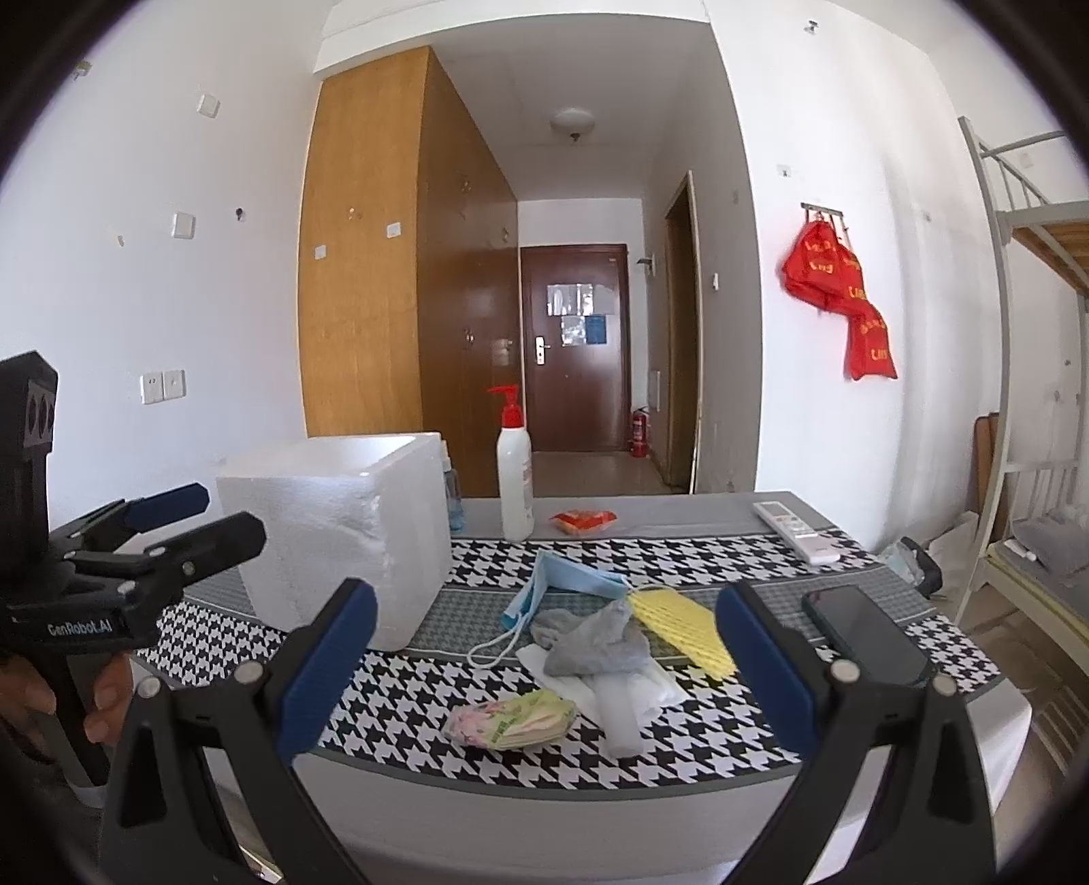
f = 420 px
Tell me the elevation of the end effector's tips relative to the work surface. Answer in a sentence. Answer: The tool tip's height over the work surface is 6.7 in.
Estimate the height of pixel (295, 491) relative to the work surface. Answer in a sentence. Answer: Measured up from the work surface, pixel (295, 491) is at 5.9 in.
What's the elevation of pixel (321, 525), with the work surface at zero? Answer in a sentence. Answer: Pixel (321, 525) is 4.8 in above the work surface.
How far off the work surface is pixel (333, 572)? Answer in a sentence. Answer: Measured up from the work surface, pixel (333, 572) is at 3.2 in.
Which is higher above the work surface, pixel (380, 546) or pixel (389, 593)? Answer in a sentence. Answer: The one that's higher is pixel (380, 546).
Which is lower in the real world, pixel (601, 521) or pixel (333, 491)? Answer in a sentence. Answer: The one that's lower is pixel (601, 521).
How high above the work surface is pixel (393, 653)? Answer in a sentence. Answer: Measured up from the work surface, pixel (393, 653) is at 0.0 in.
